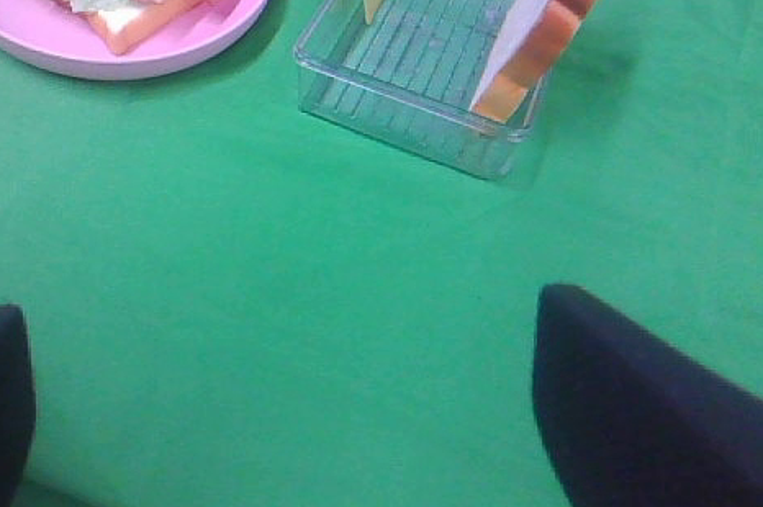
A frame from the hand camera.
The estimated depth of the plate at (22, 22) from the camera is 49.7 cm.
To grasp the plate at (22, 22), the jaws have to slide left.
